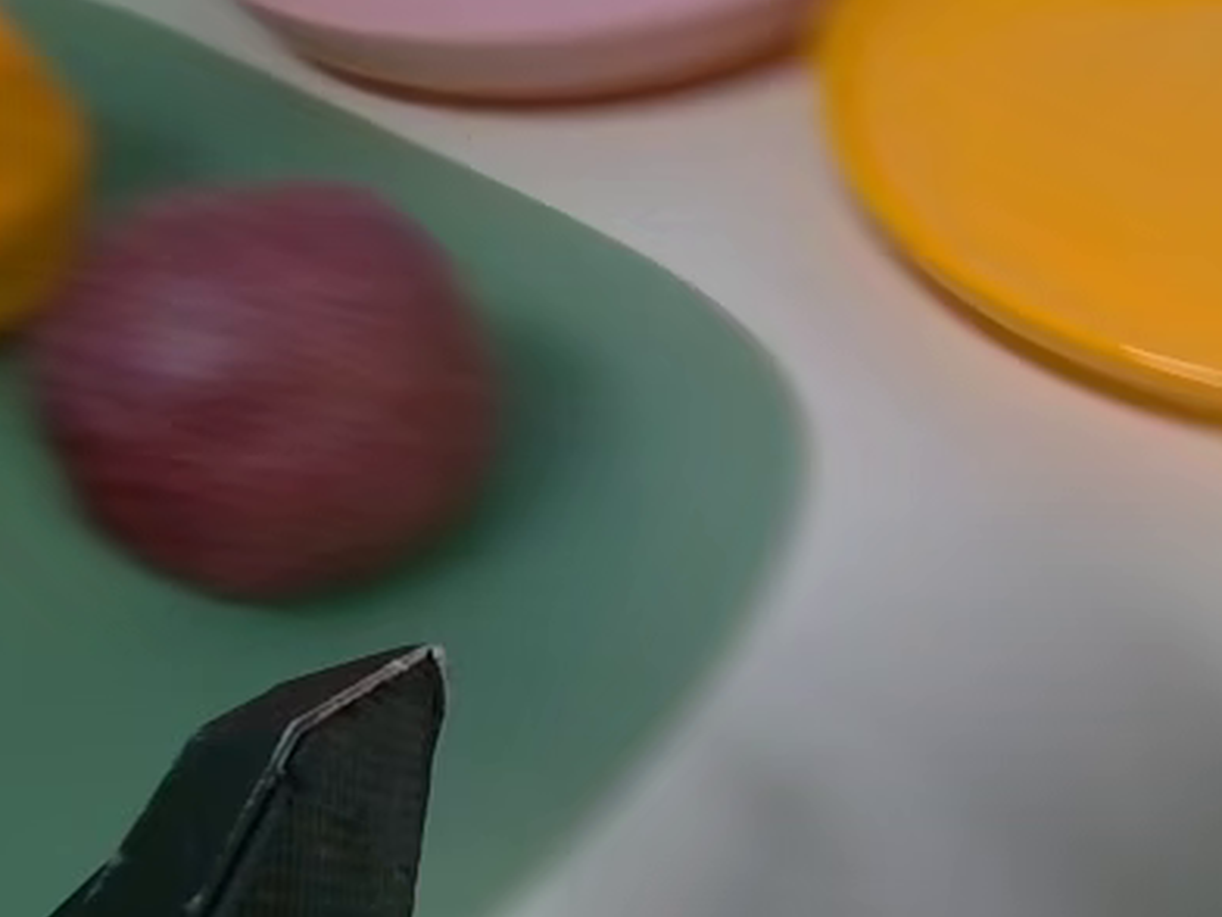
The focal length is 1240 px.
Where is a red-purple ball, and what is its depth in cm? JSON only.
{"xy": [260, 369], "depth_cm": 15.9}
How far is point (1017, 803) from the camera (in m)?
0.174
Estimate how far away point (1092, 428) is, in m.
0.224
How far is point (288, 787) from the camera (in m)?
0.070
